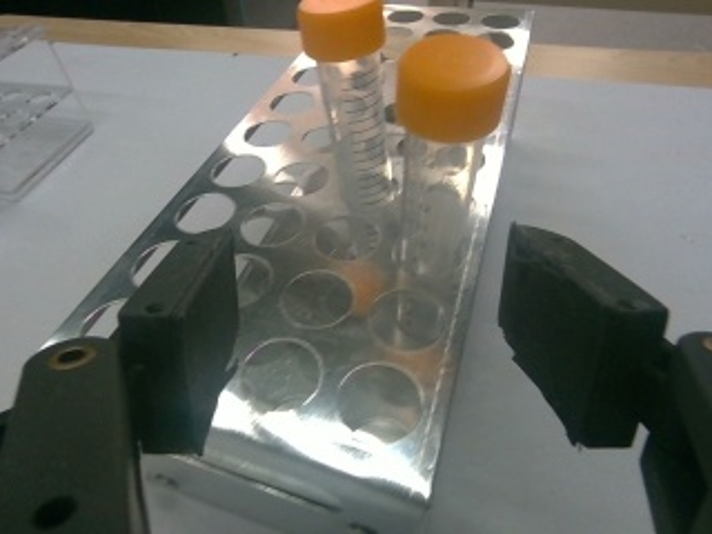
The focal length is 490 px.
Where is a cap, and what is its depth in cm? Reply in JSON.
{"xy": [452, 65], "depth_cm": 8.7}
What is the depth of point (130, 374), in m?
0.073
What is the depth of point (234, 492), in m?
0.139
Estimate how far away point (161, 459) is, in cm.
14.2
